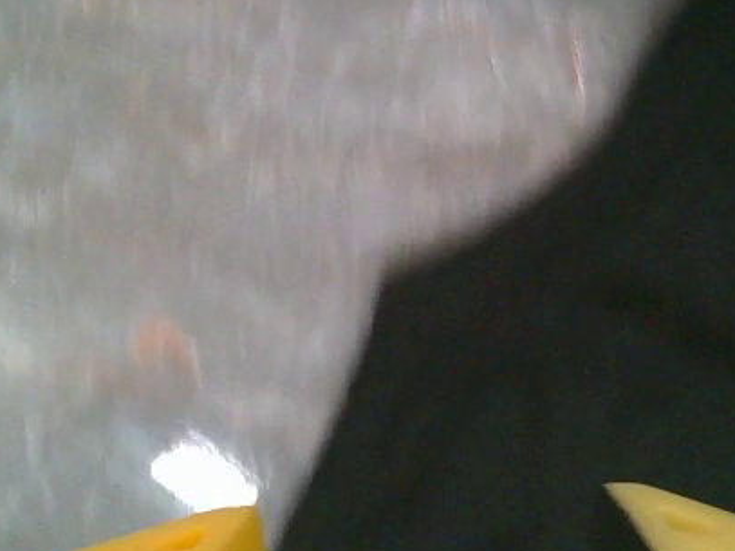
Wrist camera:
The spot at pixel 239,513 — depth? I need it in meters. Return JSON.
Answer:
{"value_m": 0.087}
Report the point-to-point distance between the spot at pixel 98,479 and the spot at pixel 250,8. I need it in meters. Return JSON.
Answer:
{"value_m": 0.143}
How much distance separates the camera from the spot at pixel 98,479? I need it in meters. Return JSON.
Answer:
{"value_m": 0.217}
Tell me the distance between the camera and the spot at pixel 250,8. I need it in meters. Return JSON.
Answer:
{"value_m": 0.191}
